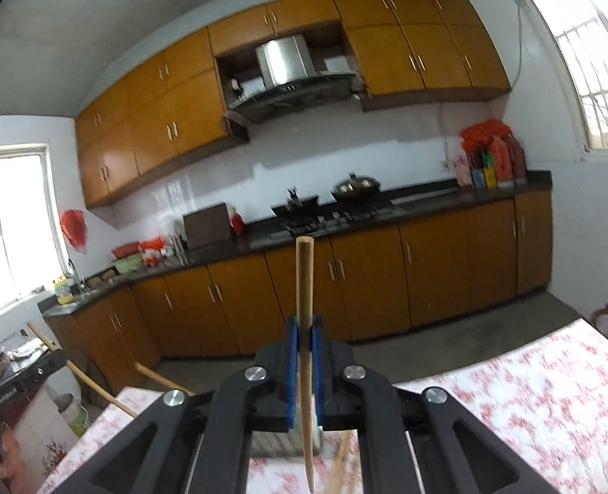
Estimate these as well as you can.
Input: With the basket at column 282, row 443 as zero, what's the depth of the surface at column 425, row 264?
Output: 107cm
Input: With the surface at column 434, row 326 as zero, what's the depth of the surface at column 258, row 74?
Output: 24cm
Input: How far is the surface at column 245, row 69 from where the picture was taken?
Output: 174cm
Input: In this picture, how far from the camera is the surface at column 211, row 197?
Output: 204cm
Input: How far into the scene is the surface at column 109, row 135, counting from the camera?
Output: 163cm
